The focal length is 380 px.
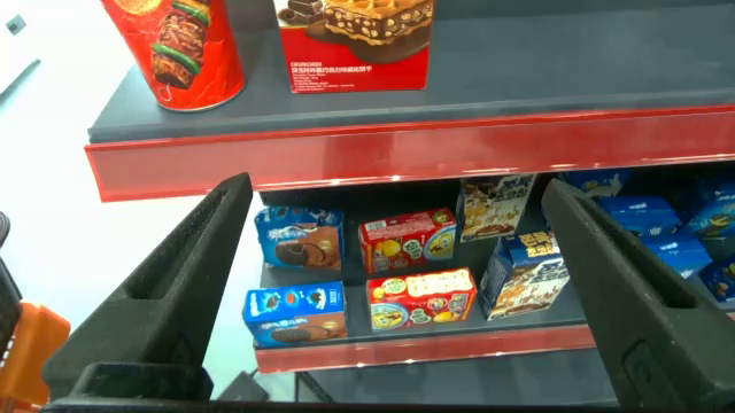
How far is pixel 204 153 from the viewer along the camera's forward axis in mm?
233

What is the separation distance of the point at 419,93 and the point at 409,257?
1.257ft

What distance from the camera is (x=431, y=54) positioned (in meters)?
0.280

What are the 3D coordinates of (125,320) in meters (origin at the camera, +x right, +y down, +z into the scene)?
(-0.048, 0.022, 0.073)

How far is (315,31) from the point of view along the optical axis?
0.219m

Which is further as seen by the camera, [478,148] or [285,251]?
[285,251]

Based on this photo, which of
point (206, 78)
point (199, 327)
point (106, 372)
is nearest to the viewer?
point (106, 372)

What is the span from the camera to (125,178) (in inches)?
9.38

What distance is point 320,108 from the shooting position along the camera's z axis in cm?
23.6

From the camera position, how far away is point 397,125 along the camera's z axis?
0.231m

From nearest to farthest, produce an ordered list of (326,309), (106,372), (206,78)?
(106,372)
(206,78)
(326,309)

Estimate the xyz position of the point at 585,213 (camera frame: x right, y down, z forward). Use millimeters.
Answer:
(60, 1, 107)

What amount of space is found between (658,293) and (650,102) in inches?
8.31

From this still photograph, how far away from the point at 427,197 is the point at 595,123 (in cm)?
41.4

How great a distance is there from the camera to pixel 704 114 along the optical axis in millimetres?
238

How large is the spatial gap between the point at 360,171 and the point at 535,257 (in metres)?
0.313

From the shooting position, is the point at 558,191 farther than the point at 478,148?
No

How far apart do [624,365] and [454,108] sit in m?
0.179

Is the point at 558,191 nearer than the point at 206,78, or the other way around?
the point at 558,191

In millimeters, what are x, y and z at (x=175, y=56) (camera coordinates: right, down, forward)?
(-113, -89, 217)

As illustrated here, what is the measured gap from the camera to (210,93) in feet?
0.773

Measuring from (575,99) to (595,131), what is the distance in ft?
0.079

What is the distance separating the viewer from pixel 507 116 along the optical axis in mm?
239
